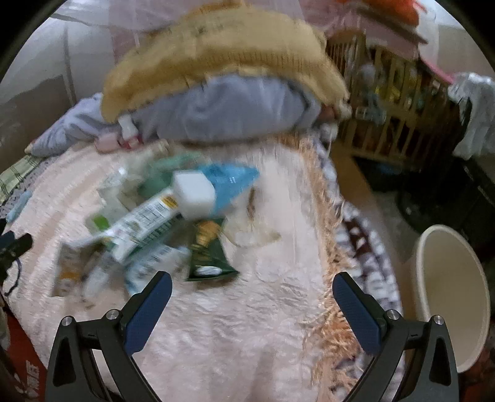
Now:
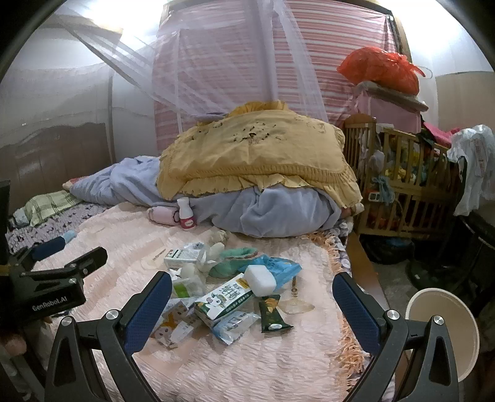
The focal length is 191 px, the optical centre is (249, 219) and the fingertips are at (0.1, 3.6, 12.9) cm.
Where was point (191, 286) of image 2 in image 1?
[113, 216]
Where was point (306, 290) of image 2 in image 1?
[269, 209]
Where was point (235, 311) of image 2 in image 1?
[157, 247]
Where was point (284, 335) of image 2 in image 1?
[227, 286]
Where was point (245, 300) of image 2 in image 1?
[172, 228]
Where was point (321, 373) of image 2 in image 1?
[287, 357]
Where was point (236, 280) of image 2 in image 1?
[161, 198]
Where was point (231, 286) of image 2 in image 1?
[152, 207]
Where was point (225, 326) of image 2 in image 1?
[134, 271]
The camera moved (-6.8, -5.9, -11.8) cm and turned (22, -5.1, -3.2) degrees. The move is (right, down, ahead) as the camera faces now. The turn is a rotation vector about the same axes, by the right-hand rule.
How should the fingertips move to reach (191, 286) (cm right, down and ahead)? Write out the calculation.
Match in image 1: (113, 216)
Lens distortion: too large to triangulate
Depth by eye ≈ 34.6 cm
Right of the camera ≈ -11.3 cm
Down from the camera ≈ 13.2 cm
From the fingertips = (right, down, depth) - fingertips = (-11.3, 13.2, 34.6) - (0.1, 3.6, 12.9) = (-11.4, 9.6, 21.7) cm
Would closing now pinch that exact spot? no
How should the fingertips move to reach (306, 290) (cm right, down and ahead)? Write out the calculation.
Match in image 1: (269, 209)
Lens distortion: too large to triangulate
Depth by eye ≈ 34.5 cm
Right of the camera ≈ 11.3 cm
Down from the camera ≈ 14.0 cm
From the fingertips = (right, down, depth) - fingertips = (11.3, 14.0, 34.5) - (0.1, 3.6, 12.9) = (11.2, 10.4, 21.6) cm
Would closing now pinch that exact spot? no
